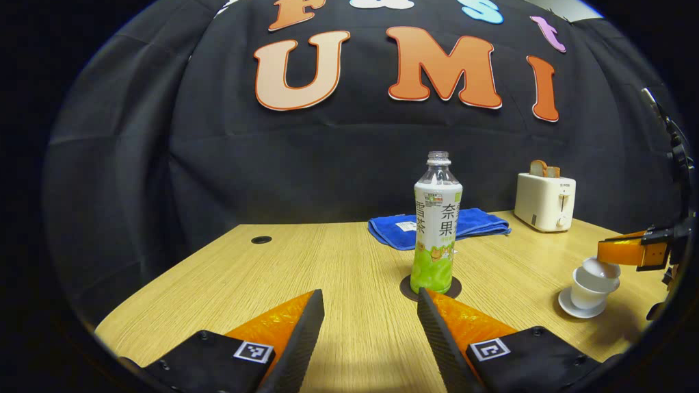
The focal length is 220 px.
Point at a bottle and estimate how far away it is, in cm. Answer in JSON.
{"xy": [436, 233], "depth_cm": 25.4}
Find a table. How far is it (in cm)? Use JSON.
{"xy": [312, 270], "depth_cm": 36.3}
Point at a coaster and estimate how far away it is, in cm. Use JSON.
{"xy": [406, 287], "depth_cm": 30.5}
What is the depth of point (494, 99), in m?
0.543
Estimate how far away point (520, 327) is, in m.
0.170
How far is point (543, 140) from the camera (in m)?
0.578
